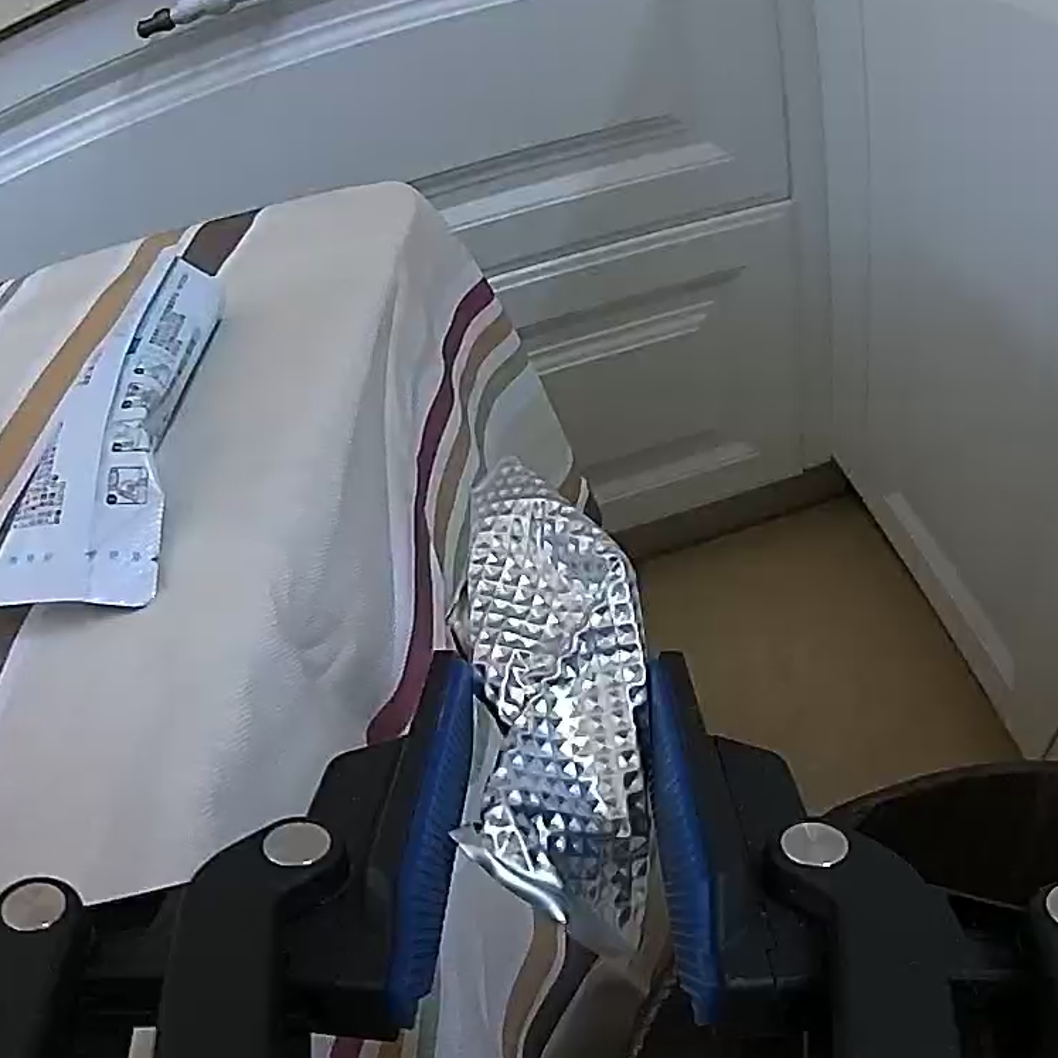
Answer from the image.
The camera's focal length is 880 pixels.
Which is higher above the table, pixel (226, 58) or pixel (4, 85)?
pixel (4, 85)
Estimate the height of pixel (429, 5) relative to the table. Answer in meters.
0.031
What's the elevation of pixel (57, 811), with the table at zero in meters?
0.000
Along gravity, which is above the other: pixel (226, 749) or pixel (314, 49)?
pixel (314, 49)
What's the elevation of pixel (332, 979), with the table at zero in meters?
0.050
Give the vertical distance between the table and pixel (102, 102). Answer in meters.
0.039
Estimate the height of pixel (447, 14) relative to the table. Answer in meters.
0.021
